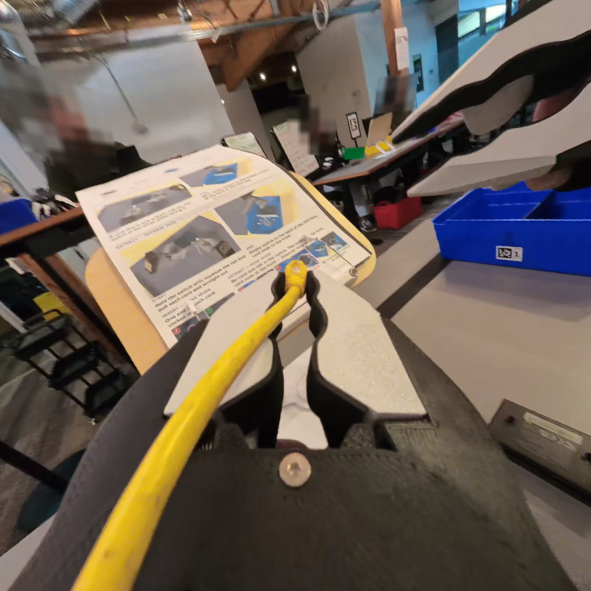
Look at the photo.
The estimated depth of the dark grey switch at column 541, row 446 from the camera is 9 in.
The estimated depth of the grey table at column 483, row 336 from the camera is 15 in.
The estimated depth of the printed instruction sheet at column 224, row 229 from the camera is 14 in.
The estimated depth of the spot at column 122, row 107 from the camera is 134 in.
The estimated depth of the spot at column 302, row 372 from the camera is 18 in.
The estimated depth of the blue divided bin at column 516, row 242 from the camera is 18 in.
